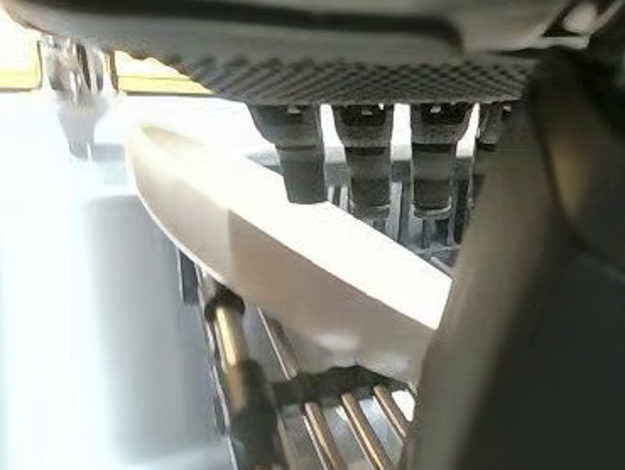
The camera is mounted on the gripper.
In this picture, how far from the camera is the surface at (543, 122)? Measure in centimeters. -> Around 5.1 centimeters
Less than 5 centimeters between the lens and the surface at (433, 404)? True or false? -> False
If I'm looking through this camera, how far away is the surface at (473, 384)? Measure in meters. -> Around 0.060 meters
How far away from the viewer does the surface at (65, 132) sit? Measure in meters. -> Around 0.338 meters
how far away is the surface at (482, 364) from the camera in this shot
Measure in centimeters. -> Around 5.9 centimeters
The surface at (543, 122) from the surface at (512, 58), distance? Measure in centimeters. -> Around 1.2 centimeters
